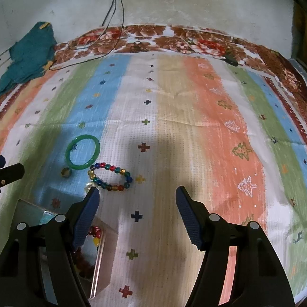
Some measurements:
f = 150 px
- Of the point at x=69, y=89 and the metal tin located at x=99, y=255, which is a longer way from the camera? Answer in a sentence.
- For the point at x=69, y=89 versus the metal tin located at x=99, y=255, the deeper object is the point at x=69, y=89.
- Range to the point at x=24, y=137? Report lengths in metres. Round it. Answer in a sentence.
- From where the picture was taken, the point at x=24, y=137 is about 0.26 m away.
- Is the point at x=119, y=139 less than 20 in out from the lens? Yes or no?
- Yes.
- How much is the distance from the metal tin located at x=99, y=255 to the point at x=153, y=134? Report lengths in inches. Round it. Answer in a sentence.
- Taking depth into account, the metal tin located at x=99, y=255 and the point at x=153, y=134 are 8 in apart.
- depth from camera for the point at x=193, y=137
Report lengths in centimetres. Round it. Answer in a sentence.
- The point at x=193, y=137 appears at a camera distance of 26 cm.
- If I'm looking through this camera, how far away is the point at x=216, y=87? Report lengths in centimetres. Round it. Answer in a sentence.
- From where the picture was taken, the point at x=216, y=87 is about 36 cm away.
